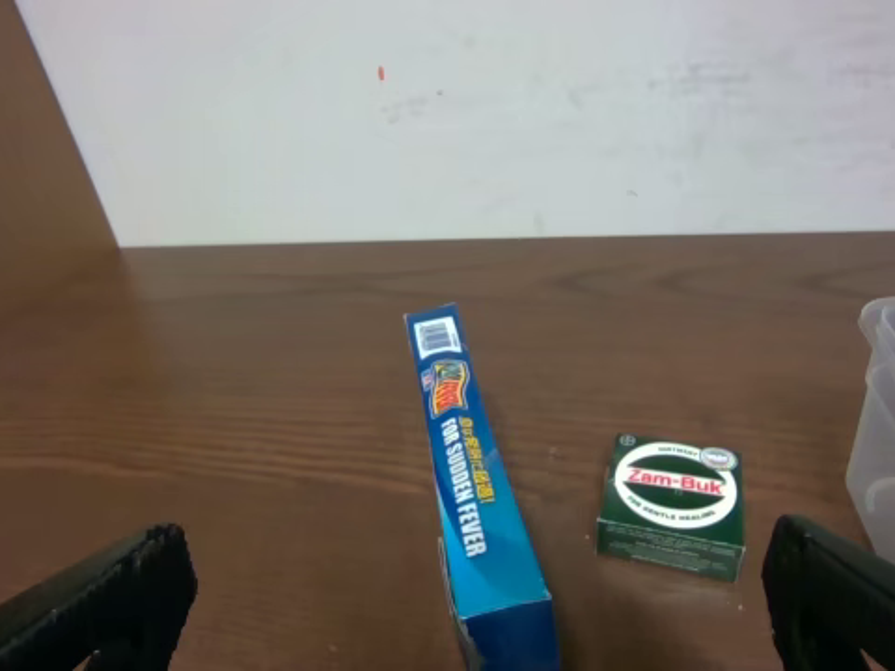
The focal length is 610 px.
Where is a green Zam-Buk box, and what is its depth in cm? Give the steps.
Pixel: (672, 511)
Edges: (604, 492), (742, 517)
Size in the image = √((742 - 604)² + (517 - 492)²) = 140 px
Real size ≈ 6.0 cm
Depth = focal length × real size / size in the image = 610 × 6.0 / 140 = 26.1 cm
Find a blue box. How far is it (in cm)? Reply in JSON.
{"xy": [498, 593], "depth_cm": 15.8}
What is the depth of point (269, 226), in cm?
65.1
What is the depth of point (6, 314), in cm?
57.1
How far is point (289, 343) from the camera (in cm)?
47.7
